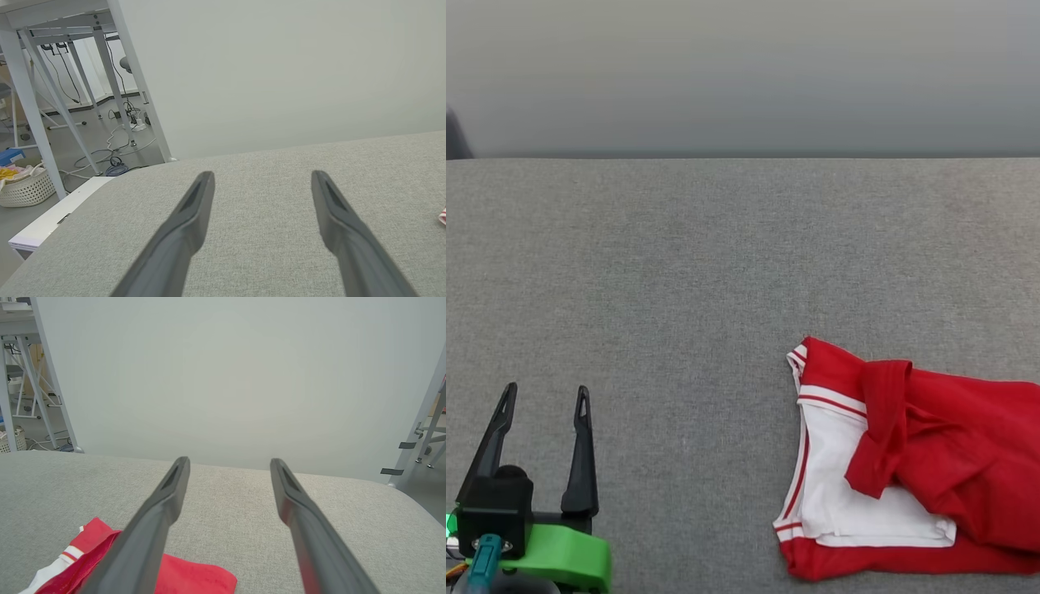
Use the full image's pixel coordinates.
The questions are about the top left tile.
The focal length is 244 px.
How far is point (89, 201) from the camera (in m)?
0.439
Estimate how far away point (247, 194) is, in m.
0.343
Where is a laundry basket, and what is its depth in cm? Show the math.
Position in the image: (22, 186)
Opposite edges: (17, 181), (30, 205)
Size in pixels = sqrt((30 - 17)^2 + (205 - 181)^2) = 27 px
Actual size: about 12.7 cm
Depth = focal length * actual size / size in pixels = 244 * 12.7 / 27 = 114.8 cm
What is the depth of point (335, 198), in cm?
8.8
